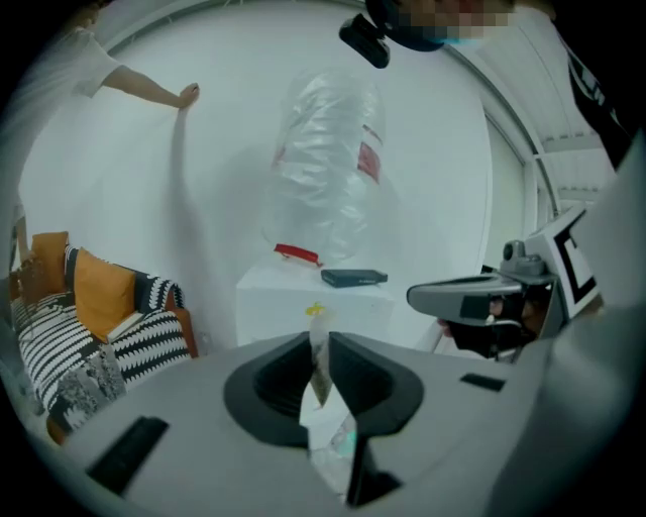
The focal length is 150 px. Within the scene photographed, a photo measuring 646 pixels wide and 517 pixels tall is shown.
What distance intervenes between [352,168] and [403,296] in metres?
0.61

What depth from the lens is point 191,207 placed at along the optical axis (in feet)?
1.50

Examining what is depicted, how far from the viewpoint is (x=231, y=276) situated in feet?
1.72

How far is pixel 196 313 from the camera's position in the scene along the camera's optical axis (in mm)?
529

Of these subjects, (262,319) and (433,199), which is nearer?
(262,319)

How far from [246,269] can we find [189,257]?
0.824 feet

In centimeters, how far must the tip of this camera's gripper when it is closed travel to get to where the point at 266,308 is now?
16.1

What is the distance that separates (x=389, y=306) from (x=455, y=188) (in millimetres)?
798

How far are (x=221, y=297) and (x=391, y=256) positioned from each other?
0.71 metres

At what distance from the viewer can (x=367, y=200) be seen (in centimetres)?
28.8

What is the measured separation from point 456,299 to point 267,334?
0.889ft

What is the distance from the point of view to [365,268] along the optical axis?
59.0 cm

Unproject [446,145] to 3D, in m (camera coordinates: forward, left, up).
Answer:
(0.553, -0.652, 0.592)

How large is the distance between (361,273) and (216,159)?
638 millimetres

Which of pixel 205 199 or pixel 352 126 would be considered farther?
pixel 205 199

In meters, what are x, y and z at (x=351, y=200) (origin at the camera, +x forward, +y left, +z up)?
(0.265, -0.054, 0.106)

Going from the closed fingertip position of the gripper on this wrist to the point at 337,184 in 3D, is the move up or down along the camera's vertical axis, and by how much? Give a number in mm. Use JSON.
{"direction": "up", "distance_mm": 183}

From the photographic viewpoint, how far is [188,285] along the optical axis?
1.654 feet

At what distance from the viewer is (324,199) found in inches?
9.97

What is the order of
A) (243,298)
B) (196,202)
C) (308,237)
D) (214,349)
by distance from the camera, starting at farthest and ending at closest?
1. (214,349)
2. (196,202)
3. (308,237)
4. (243,298)

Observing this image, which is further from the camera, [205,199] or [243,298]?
[205,199]

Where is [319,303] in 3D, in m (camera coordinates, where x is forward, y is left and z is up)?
(0.246, 0.005, -0.075)

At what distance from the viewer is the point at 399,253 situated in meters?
0.60

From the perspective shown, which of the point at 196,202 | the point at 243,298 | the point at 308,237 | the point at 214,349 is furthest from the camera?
the point at 214,349

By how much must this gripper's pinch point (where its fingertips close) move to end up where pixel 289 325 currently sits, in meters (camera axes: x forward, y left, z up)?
(0.135, 0.065, -0.062)

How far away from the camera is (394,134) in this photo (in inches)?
20.18

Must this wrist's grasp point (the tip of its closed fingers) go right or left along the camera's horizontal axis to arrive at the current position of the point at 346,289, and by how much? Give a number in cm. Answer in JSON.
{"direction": "right", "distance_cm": 3.5}
